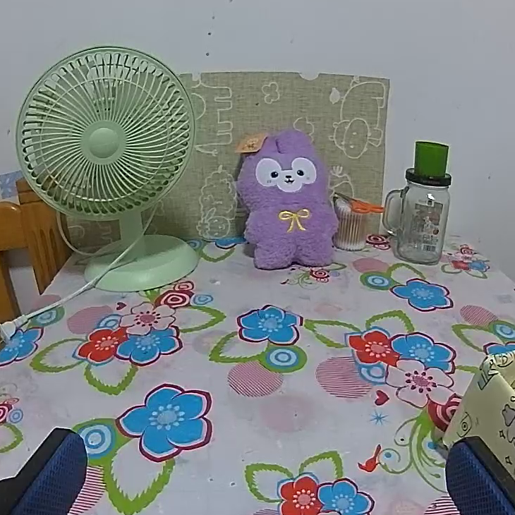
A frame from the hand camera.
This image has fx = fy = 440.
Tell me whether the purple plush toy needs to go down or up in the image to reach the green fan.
up

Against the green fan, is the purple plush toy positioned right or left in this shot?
right

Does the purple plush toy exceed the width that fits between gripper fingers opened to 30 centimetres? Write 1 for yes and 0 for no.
0

